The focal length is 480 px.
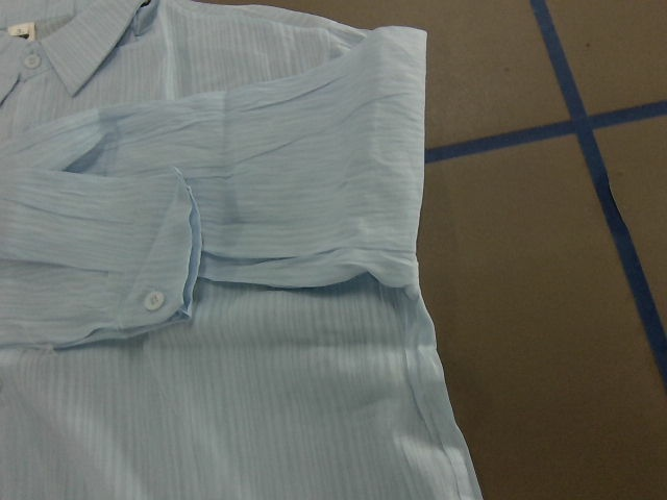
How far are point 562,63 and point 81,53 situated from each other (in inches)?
14.06

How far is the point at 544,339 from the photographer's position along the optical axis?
26.7 cm

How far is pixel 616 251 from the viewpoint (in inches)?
10.85

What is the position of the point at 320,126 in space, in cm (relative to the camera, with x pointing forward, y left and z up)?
(32.6, 1.0, 8.2)

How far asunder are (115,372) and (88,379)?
0.02 m

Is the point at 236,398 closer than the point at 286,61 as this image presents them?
Yes

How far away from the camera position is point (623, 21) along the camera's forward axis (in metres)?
0.32

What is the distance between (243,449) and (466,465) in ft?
0.40

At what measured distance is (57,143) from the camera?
333 mm

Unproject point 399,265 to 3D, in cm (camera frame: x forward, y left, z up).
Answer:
(27.4, -3.7, -1.0)

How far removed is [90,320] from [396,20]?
0.29 m

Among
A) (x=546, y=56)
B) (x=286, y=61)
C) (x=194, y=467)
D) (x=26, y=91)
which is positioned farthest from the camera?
(x=26, y=91)

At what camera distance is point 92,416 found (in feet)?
0.95

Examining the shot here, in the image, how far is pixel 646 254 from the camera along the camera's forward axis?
0.27 metres

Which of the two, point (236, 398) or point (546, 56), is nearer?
point (236, 398)

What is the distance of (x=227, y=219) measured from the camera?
31.5 centimetres

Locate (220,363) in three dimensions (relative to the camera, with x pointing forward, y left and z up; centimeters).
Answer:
(28.8, 6.8, -6.9)

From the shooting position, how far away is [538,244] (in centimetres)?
28.4

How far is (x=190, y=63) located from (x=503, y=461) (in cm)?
33.7

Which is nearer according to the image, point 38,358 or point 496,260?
point 496,260

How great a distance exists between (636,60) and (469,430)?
25.7cm

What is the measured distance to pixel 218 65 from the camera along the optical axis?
357 mm

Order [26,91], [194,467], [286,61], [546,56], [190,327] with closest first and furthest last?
[194,467] → [190,327] → [546,56] → [286,61] → [26,91]
